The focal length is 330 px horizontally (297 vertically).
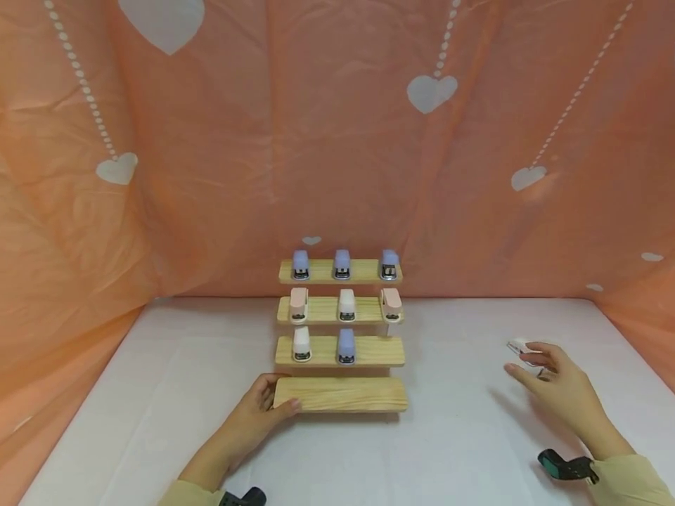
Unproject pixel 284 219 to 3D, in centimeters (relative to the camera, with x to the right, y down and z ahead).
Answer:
(-8.0, -5.7, 50.2)

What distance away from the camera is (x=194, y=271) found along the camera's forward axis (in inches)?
23.65

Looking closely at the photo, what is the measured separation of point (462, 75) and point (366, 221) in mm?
247

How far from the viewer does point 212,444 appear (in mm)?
434

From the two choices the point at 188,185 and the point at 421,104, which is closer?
the point at 421,104

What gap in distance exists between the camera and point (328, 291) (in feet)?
1.889

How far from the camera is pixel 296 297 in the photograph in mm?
508

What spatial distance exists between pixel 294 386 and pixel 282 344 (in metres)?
0.072

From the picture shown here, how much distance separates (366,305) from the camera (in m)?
0.546

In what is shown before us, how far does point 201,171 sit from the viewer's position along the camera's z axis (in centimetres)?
45.2

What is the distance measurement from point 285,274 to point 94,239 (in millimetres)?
270

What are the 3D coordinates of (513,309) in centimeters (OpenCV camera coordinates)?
(38.3, 13.8, 72.8)

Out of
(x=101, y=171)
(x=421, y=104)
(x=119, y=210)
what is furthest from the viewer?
(x=119, y=210)

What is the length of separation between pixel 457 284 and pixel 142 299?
63.5cm

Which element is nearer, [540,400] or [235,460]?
[235,460]

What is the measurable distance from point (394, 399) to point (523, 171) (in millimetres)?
429

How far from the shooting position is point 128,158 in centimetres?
46.2

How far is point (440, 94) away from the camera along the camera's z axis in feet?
1.249

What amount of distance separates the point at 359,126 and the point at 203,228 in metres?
0.298

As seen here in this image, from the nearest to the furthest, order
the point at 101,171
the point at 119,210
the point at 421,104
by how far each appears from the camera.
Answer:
1. the point at 421,104
2. the point at 101,171
3. the point at 119,210

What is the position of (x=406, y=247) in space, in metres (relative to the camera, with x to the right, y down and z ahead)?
(0.122, -0.010, 0.586)

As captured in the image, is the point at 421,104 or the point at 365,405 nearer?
the point at 421,104

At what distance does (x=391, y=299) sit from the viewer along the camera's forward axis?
50.6 cm
